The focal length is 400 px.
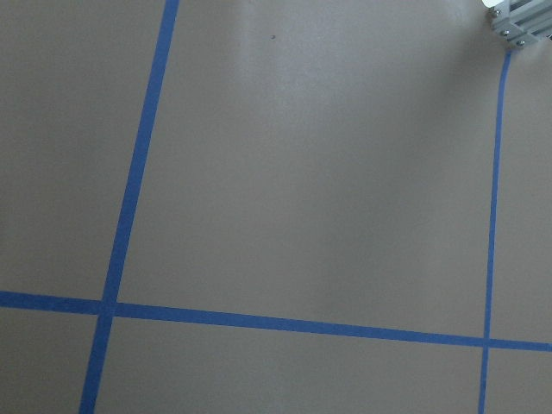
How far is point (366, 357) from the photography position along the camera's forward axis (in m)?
0.379

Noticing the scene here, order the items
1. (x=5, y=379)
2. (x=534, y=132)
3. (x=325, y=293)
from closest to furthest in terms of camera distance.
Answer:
(x=5, y=379) → (x=325, y=293) → (x=534, y=132)

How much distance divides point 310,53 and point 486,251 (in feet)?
0.984

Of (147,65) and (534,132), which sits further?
(534,132)

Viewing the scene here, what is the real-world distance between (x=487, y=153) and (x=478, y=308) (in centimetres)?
18.1

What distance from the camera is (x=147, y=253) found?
0.299 meters

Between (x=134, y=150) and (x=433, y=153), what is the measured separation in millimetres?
308

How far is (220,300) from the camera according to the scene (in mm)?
321

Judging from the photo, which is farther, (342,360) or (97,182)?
(342,360)

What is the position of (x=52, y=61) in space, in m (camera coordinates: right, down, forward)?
(-0.157, -0.103, 0.280)

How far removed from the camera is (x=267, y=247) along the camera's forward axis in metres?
0.342

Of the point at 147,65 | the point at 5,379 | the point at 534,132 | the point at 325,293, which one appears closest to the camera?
the point at 5,379

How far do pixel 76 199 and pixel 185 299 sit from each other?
107 millimetres

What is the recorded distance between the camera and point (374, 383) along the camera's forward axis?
1.249 feet

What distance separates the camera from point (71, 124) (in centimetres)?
28.3

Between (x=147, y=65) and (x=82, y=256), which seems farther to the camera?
(x=147, y=65)

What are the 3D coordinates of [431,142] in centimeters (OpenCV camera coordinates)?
(16.9, -7.2, 43.5)

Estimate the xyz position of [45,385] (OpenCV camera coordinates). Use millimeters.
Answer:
(-153, 117, 265)

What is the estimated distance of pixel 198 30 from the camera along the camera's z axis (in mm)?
328

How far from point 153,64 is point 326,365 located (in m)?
0.293

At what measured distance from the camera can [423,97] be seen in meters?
0.433

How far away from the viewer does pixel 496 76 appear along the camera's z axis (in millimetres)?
490

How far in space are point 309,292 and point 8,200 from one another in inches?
9.46
